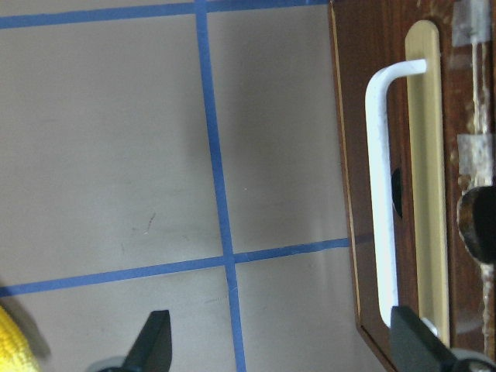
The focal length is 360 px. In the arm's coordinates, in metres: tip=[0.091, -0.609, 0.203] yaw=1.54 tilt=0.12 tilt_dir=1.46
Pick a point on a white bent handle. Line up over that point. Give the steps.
White bent handle: at (376, 96)
Spot straight below the gripper: (240, 221)
Gap right in the image: about 0.063 m
Gap up in the image: about 0.101 m
Image right, in the arm's axes = (cos(yaw), sin(yaw)) = (cos(1.54), sin(1.54)) = (0.031, 1.000)
Image up, in the arm's axes = (-sin(yaw), cos(yaw)) = (-1.000, 0.031)
Move = gap right * image right + gap up * image up = 0.063 * (0.031, 1.000) + 0.101 * (-1.000, 0.031) = (-0.099, 0.066) m
Goal = tip + move = (0.091, -0.609) + (-0.099, 0.066) = (-0.008, -0.543) m
Distance to move = sqrt((-0.099)^2 + 0.066^2) = 0.119 m
Lined up to begin with (within 0.02 m)? 0.119 >= 0.02, so no
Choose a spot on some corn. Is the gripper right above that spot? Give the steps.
Corn: at (16, 356)
Spot straight below the gripper: (240, 221)
Gap right in the image: about -0.206 m
Gap up in the image: about -0.108 m
Image right, in the arm's axes = (cos(yaw), sin(yaw)) = (cos(1.54), sin(1.54)) = (0.031, 1.000)
Image up, in the arm's axes = (-sin(yaw), cos(yaw)) = (-1.000, 0.031)
Move = gap right * image right + gap up * image up = -0.206 * (0.031, 1.000) + (-0.108) * (-1.000, 0.031) = (0.102, -0.209) m
Goal = tip + move = (0.091, -0.609) + (0.102, -0.209) = (0.193, -0.818) m
Distance to move = sqrt(0.102^2 + (-0.209)^2) = 0.233 m
Lined up (within 0.02 m)? 0.233 >= 0.02, so no
